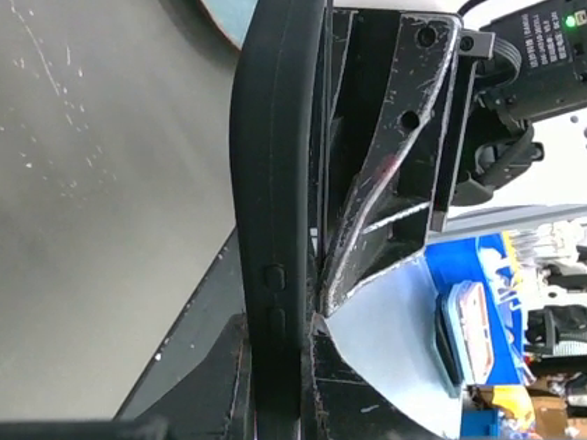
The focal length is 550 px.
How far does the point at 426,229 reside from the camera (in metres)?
0.246

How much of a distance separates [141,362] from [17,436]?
31.1 cm

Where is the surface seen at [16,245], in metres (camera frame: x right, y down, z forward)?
(-0.139, 0.013, 0.267)

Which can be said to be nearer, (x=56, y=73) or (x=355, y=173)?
(x=355, y=173)

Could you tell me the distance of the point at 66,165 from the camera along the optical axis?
306 millimetres

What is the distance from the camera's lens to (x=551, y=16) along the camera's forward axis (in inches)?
10.91

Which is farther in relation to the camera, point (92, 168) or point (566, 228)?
point (566, 228)

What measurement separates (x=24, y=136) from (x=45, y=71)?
4.4cm

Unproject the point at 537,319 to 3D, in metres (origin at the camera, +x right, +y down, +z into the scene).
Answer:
(1.417, 0.579, 3.174)

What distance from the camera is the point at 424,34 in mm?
215

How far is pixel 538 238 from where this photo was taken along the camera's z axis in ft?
4.500

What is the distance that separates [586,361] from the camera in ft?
16.926

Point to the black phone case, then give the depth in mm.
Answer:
(274, 133), 90 mm

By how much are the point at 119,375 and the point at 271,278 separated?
241mm

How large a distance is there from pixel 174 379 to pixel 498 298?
2.375 feet

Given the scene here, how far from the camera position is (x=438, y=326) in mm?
832

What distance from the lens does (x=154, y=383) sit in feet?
1.080

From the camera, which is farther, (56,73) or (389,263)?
(56,73)
